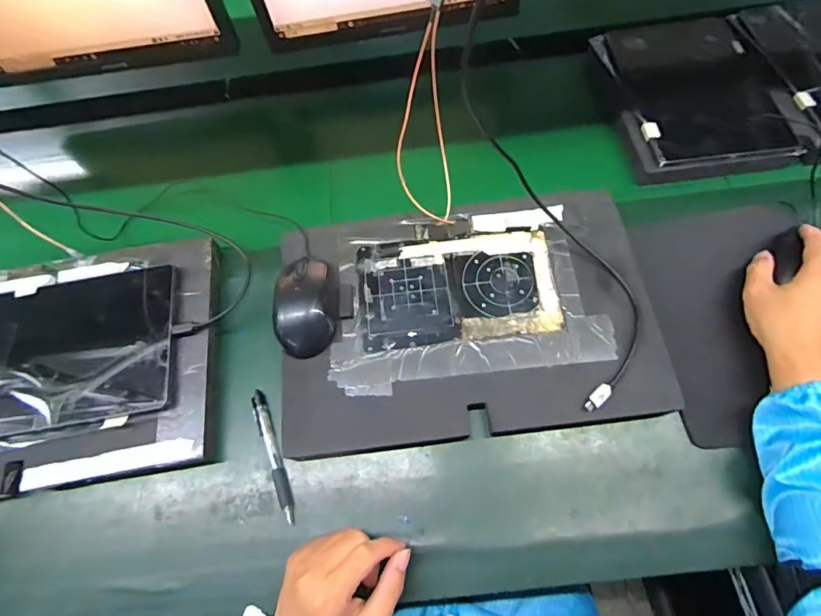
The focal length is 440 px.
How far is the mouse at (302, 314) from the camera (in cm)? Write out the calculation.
Edge pixels: (305, 257), (305, 359)
Real span across the line of sight ≈ 10.8 cm
Span in pixels = 359 - 257 = 102 px
Depth = focal length * real span / span in pixels = 440 * 10.8 / 102 = 46.6 cm
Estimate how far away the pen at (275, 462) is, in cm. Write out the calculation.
Edge pixels: (255, 390), (293, 525)
Real span across the line of sight ≈ 14.3 cm
Span in pixels = sqrt((293 - 255)^2 + (525 - 390)^2) = 140 px
Depth = focal length * real span / span in pixels = 440 * 14.3 / 140 = 44.9 cm
